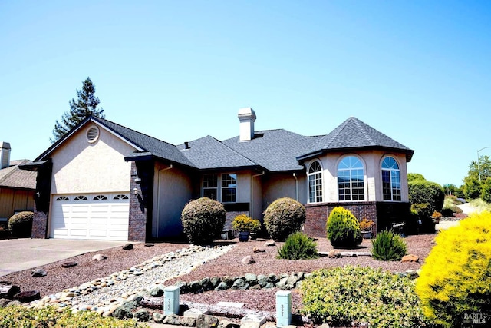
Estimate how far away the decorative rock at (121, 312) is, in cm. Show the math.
Endpoints: (112, 314), (132, 314)
True span ≈ 36.2 cm
Span in pixels = 132 − 112 = 20 px
Focal length ≈ 330 px
Distance from the camera = focal length × true span ÷ span in pixels = 330 × 36.2 ÷ 20 = 597.3 cm
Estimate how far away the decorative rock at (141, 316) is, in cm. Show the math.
Endpoints: (132, 315), (151, 315)
True span ≈ 33.0 cm
Span in pixels = 151 − 132 = 19 px
Distance from the camera = focal length × true span ÷ span in pixels = 330 × 33.0 ÷ 19 = 573.2 cm
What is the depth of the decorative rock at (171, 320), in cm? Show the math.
Endpoints: (163, 319), (179, 321)
True span ≈ 28.8 cm
Span in pixels = √((179 − 163)² + (321 − 319)²) = 16 px
Distance from the camera = focal length × true span ÷ span in pixels = 330 × 28.8 ÷ 16 = 594.0 cm
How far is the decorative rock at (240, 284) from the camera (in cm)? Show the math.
Endpoints: (232, 285), (248, 285)
True span ≈ 36.4 cm
Span in pixels = 248 − 232 = 16 px
Distance from the camera = focal length × true span ÷ span in pixels = 330 × 36.4 ÷ 16 = 750.8 cm
